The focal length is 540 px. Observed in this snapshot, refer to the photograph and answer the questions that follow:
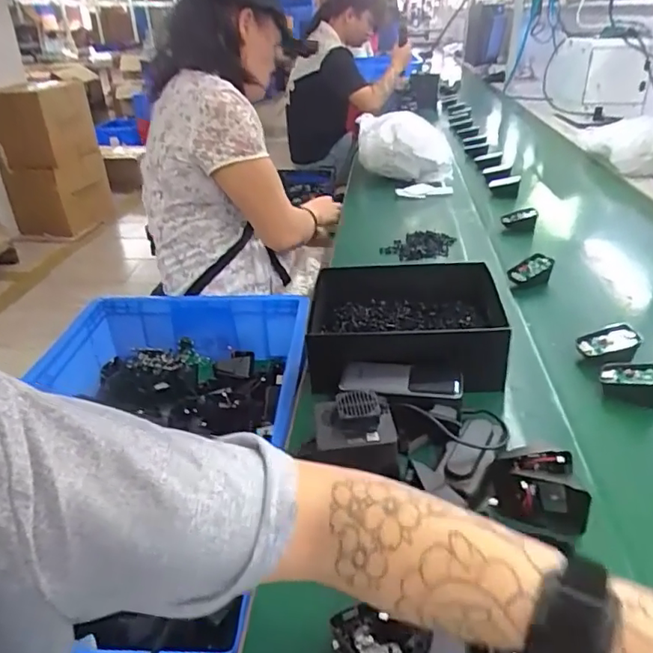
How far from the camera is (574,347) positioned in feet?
2.310

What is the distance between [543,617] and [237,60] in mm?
1066

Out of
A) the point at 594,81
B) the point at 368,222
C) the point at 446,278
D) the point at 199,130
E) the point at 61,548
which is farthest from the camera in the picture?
the point at 594,81

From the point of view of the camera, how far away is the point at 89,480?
0.228 m

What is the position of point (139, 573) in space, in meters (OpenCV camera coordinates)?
(-0.087, 0.115, 0.252)

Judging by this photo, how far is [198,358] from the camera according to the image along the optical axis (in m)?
1.009

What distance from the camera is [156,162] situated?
1017 millimetres

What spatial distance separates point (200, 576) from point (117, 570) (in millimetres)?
42

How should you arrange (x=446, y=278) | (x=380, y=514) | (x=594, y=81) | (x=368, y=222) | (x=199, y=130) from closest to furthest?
(x=380, y=514)
(x=446, y=278)
(x=199, y=130)
(x=368, y=222)
(x=594, y=81)

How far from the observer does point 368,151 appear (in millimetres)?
1451

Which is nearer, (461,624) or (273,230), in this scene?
(461,624)

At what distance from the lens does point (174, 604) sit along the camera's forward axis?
0.283 metres

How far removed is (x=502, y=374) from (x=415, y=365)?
102mm

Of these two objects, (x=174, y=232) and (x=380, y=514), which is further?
(x=174, y=232)

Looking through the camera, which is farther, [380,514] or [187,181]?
[187,181]

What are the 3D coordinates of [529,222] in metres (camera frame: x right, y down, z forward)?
(0.410, -0.209, 1.087)

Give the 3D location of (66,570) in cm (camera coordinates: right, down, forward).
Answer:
(-11.0, 10.3, 22.7)

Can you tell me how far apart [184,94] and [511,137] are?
72.85 inches

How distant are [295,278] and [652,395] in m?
0.714

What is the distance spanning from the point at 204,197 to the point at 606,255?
0.911 meters

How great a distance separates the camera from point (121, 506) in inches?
9.32

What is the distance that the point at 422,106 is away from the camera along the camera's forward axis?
251.9 cm

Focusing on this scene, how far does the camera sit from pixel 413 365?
612 millimetres
